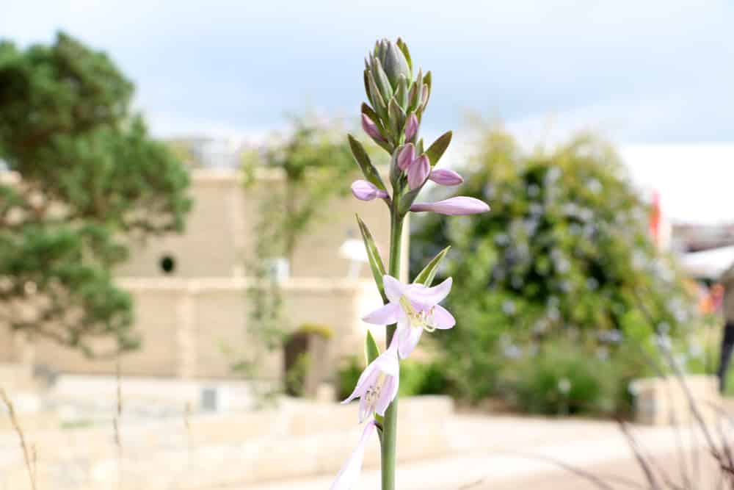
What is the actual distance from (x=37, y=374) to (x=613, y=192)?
774 centimetres

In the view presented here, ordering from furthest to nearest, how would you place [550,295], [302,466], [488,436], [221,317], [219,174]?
1. [219,174]
2. [221,317]
3. [550,295]
4. [488,436]
5. [302,466]

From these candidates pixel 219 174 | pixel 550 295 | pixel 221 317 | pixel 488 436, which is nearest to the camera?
pixel 488 436

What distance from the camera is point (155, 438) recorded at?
21.6 ft

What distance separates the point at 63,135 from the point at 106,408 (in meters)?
3.41

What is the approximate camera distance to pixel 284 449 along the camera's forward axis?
585cm

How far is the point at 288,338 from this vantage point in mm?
10852

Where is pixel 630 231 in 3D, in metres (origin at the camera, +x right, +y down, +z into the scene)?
(3.33, -0.17, 11.86)

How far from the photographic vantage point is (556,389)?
9406 millimetres

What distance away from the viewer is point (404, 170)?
3.47 feet

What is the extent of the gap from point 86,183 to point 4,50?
1826mm

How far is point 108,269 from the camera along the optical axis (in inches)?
467

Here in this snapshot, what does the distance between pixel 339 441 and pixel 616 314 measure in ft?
20.5

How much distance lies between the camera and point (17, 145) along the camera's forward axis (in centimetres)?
1170

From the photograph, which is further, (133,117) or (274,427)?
(133,117)

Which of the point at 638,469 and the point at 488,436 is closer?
the point at 638,469

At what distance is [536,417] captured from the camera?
934cm

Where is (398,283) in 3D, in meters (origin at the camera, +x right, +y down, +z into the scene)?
(0.03, 0.04, 0.97)

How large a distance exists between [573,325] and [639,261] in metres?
1.18

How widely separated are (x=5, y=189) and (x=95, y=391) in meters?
3.01

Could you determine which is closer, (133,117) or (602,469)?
(602,469)

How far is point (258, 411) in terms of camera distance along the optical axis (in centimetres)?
810

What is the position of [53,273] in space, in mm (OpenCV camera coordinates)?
(-3669, 335, 11000)
